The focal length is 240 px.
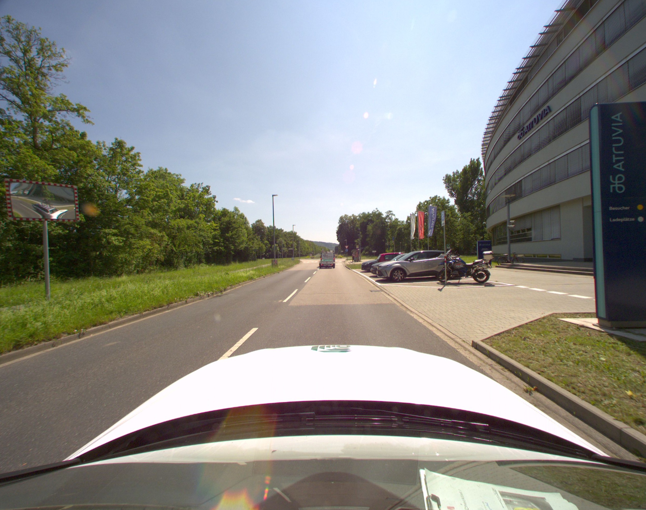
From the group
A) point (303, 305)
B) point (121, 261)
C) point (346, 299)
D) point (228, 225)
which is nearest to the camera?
point (303, 305)

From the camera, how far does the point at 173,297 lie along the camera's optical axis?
8.39 metres

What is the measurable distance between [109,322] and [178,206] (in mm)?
28755

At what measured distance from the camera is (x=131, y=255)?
2276 centimetres

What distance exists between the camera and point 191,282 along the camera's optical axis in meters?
10.5

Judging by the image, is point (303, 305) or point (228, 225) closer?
point (303, 305)

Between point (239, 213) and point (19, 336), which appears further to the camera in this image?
point (239, 213)

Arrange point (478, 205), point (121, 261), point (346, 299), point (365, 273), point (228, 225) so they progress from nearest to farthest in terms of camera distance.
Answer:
point (346, 299) → point (365, 273) → point (121, 261) → point (228, 225) → point (478, 205)

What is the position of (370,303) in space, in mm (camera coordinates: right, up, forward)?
(1344, -1542, 7487)

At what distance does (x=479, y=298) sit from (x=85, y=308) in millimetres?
10499

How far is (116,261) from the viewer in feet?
64.8

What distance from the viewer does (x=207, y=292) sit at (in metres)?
10.5

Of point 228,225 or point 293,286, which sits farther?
point 228,225

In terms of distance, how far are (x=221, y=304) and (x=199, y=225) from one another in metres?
30.6

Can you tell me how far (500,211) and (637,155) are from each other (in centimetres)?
2952

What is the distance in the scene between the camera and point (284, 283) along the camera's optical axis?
1420 centimetres

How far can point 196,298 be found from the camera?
376 inches

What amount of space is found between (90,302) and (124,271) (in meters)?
18.6

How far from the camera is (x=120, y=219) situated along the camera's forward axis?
18.8 metres

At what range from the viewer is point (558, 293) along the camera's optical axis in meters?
7.31

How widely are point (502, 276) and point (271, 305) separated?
39.3ft

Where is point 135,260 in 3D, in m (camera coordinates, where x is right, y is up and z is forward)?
(-17.47, -0.64, 22.00)

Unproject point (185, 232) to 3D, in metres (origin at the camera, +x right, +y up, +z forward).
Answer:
(-17.06, 2.55, 29.09)
